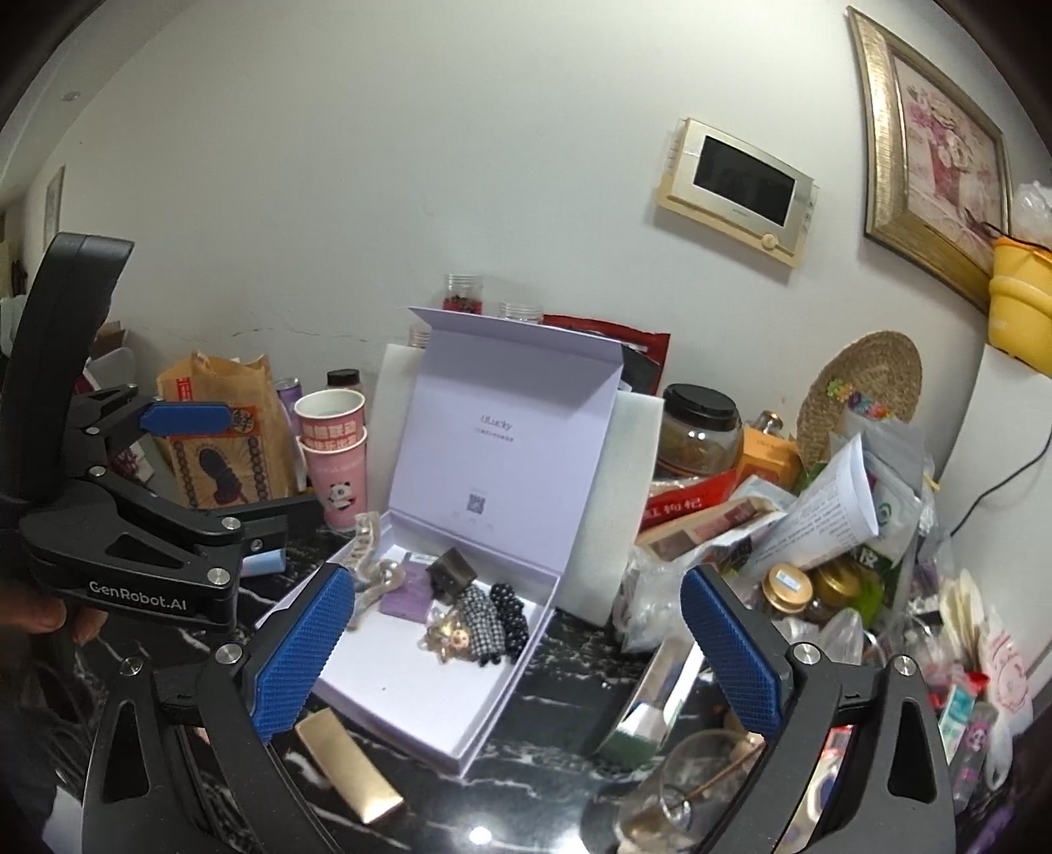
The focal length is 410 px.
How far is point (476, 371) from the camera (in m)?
0.439
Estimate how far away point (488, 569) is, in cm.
44.7
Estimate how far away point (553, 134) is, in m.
0.466
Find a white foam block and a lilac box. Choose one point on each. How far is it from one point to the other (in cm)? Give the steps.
White foam block: at (619, 493), depth ≈ 38.4 cm
Lilac box: at (509, 410), depth ≈ 42.6 cm
Offset across the image ≈ 13.5 cm
Depth offset = 42.6 - 38.4 = 4.2 cm
Straight-line distance = sqrt(offset across the image^2 + depth offset^2) = sqrt(13.5^2 + 4.2^2) = 14.1 cm
